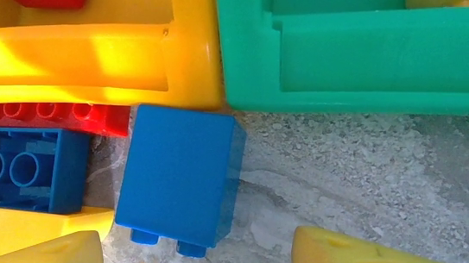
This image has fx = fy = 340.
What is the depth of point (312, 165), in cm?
12.1
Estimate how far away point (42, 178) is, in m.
0.127
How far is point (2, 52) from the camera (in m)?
0.113
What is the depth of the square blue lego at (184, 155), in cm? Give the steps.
Actual size ≈ 3.8 cm
Edges: (170, 237), (193, 111)
Size in pixels = √((193 − 170)² + (237 − 111)²) = 128 px
Depth = focal length × actual size / size in pixels = 340 × 3.8 / 128 = 10.1 cm
